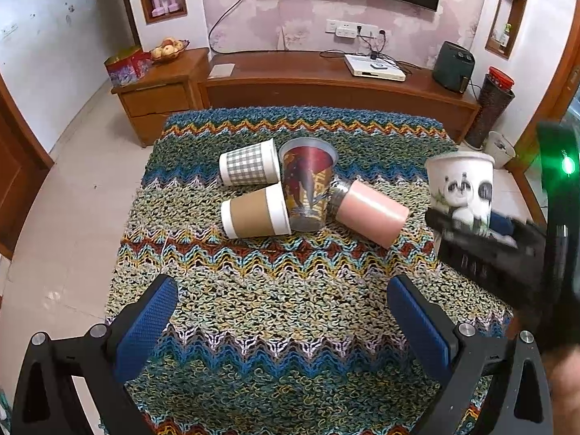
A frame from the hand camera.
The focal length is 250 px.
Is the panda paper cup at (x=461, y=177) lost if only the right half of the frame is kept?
no

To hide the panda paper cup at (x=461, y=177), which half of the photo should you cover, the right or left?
right

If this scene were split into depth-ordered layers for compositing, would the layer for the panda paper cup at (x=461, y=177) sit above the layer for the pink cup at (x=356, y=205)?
yes

